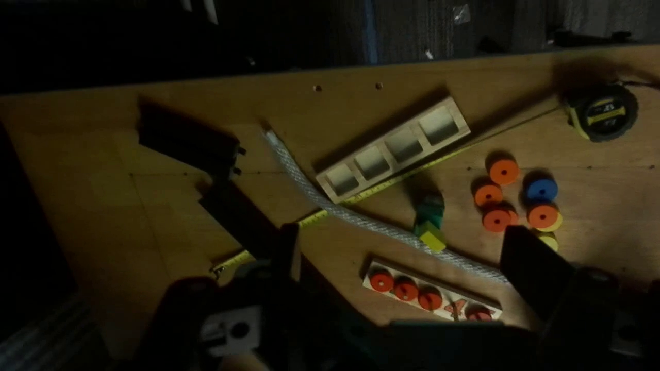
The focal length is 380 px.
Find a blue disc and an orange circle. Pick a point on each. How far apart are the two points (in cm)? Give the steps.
Blue disc: at (542, 189), depth ≈ 49.8 cm
Orange circle: at (502, 171), depth ≈ 49.7 cm
Gap in the image plane ≈ 5.7 cm
Depth gap = 49.8 - 49.7 = 0.1 cm
Distance = sqrt(gap in the image plane^2 + depth gap^2) = sqrt(5.7^2 + 0.1^2) = 5.7 cm
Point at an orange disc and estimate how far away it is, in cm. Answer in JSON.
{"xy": [496, 220], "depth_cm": 51.9}
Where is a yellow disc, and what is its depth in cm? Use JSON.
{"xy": [555, 225], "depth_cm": 51.0}
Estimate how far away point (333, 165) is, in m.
0.540
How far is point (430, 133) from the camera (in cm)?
49.9
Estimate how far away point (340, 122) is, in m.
0.523
